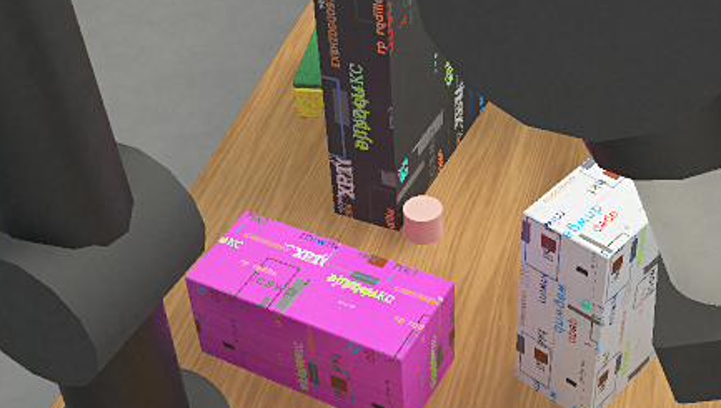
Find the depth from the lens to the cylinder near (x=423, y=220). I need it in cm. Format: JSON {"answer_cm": 84.2}
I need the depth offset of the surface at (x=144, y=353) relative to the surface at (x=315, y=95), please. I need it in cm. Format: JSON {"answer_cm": -35.9}
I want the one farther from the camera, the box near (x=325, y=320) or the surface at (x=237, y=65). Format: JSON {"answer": "surface at (x=237, y=65)"}
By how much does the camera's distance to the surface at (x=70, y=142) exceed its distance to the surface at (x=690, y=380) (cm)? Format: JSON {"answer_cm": 14.4}
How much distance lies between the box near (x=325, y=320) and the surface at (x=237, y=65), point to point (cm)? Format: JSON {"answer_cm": 166.6}
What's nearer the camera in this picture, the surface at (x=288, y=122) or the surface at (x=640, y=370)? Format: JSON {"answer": "surface at (x=640, y=370)"}
